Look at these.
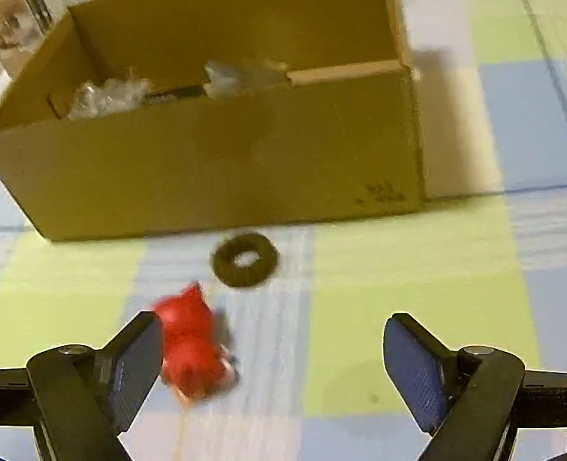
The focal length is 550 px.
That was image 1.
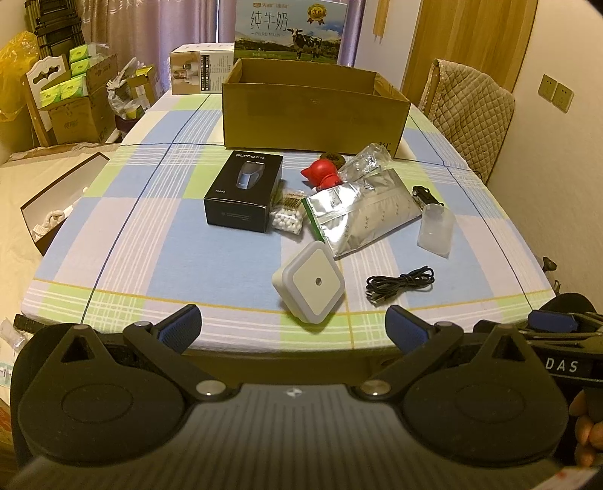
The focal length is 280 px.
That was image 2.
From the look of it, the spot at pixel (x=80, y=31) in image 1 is 542 mm from the camera.
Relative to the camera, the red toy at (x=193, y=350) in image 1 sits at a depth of 343 mm.
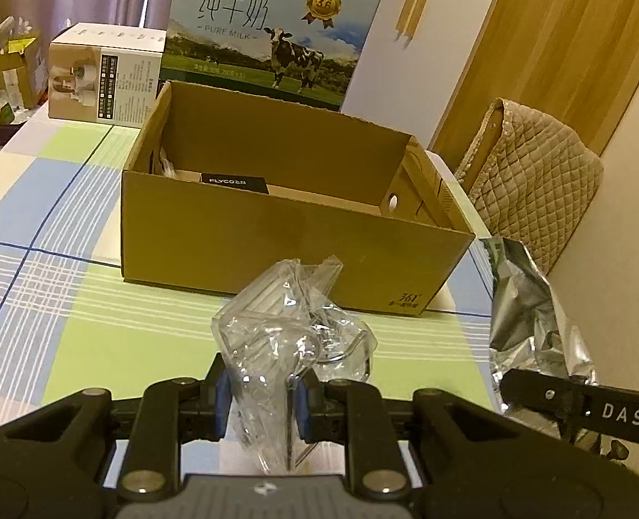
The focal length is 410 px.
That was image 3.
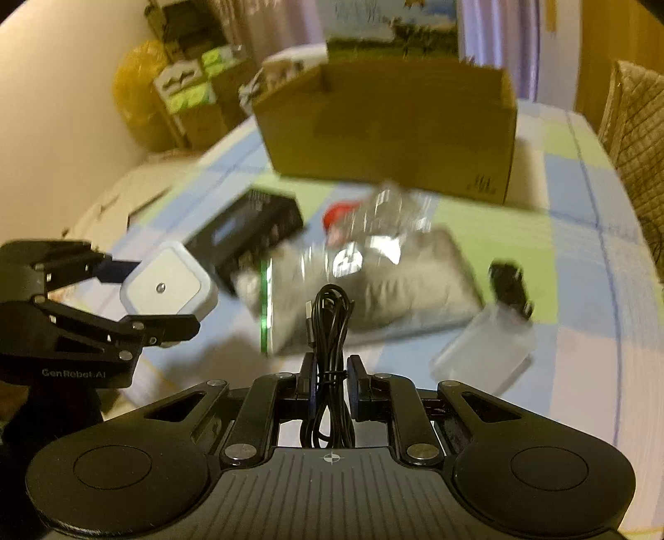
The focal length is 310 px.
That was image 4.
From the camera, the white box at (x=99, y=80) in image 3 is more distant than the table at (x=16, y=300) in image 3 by 197 mm.
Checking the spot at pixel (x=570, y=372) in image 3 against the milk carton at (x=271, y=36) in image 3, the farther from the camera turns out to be the milk carton at (x=271, y=36) in image 3.
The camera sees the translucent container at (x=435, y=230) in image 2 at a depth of 391 mm.
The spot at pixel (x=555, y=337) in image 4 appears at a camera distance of 216 mm.
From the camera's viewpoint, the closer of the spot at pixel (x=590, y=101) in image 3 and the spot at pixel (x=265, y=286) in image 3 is the spot at pixel (x=265, y=286) in image 3.
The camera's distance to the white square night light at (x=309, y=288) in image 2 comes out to 258 mm.
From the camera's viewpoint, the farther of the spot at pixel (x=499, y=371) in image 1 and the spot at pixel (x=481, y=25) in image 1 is the spot at pixel (x=481, y=25) in image 1.
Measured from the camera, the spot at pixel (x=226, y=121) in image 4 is 1171 mm away.
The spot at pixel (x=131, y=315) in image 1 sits 414 mm from the camera.
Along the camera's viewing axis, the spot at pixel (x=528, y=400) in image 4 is 192 mm out.
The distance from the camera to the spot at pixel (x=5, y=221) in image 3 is 363 mm.
